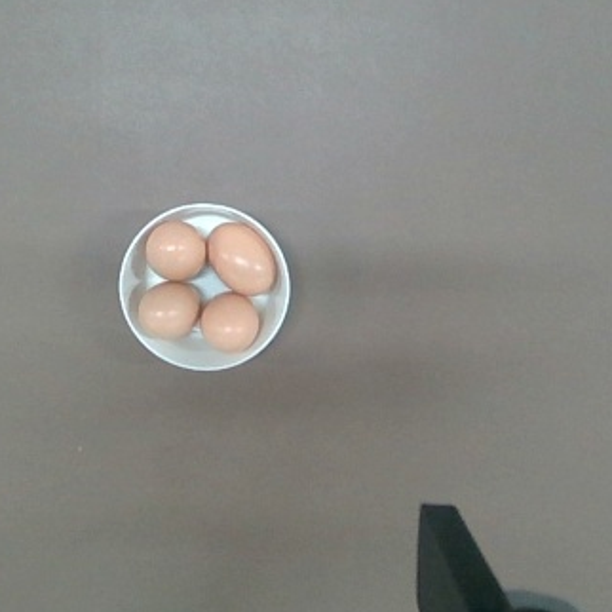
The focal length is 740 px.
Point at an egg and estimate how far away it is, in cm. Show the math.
Location: (238, 251)
Endpoints: (213, 231), (269, 287)
Apparent size = sqrt((269 - 213)^2 + (287 - 231)^2) = 79 px
Actual size: about 5.6 cm
Distance = focal length * actual size / apparent size = 740 * 5.6 / 79 = 52.5 cm
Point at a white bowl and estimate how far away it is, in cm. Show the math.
Location: (191, 354)
Endpoints: (118, 286), (289, 286)
Apparent size = 289 - 118 = 171 px
Actual size: about 12.1 cm
Distance = focal length * actual size / apparent size = 740 * 12.1 / 171 = 52.4 cm
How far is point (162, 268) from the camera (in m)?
0.51
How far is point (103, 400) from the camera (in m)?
0.58
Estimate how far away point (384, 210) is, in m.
0.55
